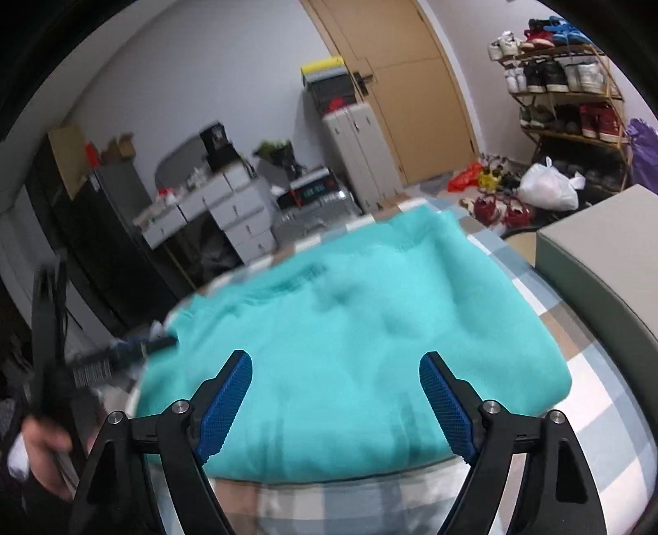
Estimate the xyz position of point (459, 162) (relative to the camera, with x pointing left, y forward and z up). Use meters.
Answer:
(-0.987, 1.674, 0.974)

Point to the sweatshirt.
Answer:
(350, 338)

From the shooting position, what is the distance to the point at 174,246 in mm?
1623

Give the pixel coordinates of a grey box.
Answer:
(596, 264)

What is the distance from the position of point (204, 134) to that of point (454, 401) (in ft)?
5.30

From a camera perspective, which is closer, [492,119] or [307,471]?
[307,471]

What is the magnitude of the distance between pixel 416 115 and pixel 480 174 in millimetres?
673

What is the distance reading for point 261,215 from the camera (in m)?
1.42

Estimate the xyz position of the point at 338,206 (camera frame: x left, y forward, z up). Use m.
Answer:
(-0.015, 1.185, 0.377)

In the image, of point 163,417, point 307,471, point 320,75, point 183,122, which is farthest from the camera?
point 183,122

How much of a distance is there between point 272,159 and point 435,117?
123.3 centimetres

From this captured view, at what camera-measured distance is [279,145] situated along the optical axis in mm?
1373

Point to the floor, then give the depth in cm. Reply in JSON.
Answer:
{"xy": [434, 186], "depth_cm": 162.1}

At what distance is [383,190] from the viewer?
1.33 metres

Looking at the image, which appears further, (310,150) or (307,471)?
(310,150)

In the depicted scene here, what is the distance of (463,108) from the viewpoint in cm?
142.5

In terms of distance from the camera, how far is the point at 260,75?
4.108 feet

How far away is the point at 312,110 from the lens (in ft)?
4.72

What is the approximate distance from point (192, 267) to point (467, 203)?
186.7 centimetres

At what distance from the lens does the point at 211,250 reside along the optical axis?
5.298 feet
